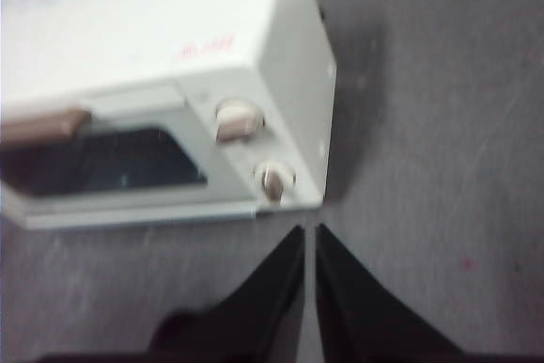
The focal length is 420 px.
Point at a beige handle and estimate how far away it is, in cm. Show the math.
Position in the image: (59, 127)
Edges: (42, 115), (47, 142)
Size in the image = √((47 − 42)² + (142 − 115)²) = 27 px
Physical size ≈ 2.1 cm
Distance from the camera = focal length × physical size ÷ size in the image = 420 × 2.1 ÷ 27 = 32.7 cm
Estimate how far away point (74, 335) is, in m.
0.405
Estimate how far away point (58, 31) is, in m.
0.397
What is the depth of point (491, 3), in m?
0.576
